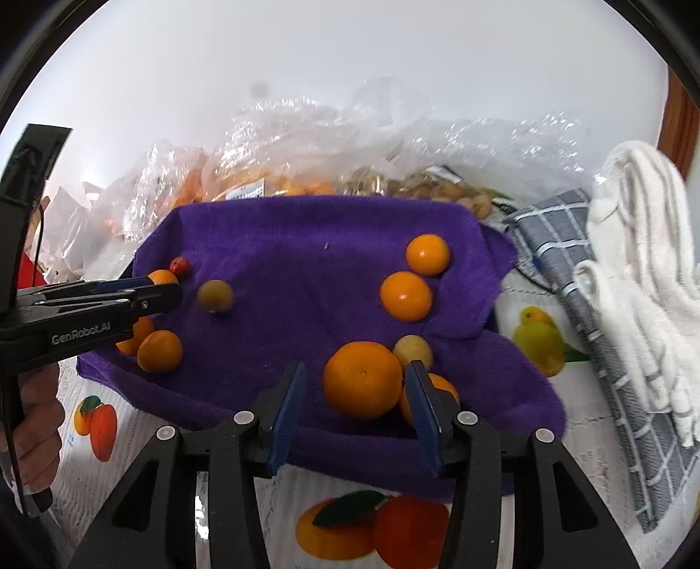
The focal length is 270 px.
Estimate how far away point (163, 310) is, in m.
0.147
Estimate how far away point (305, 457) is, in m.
0.111
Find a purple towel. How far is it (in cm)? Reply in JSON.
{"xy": [315, 245], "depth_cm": 24.3}
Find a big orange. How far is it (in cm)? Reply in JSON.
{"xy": [363, 380], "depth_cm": 12.6}
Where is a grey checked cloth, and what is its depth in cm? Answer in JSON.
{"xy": [569, 272], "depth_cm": 16.9}
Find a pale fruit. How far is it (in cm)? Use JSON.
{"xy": [412, 350], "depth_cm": 14.9}
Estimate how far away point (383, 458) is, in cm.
10.5
